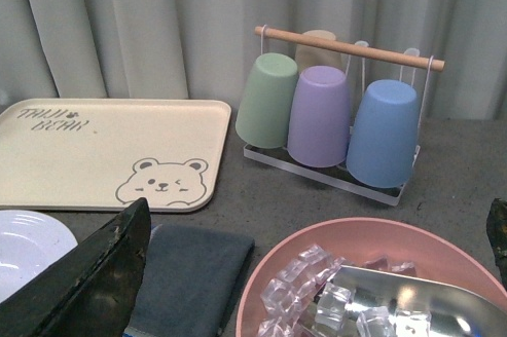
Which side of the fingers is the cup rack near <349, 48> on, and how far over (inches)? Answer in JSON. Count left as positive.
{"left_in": -3}
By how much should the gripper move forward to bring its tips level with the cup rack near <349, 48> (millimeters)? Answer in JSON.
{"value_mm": 418}
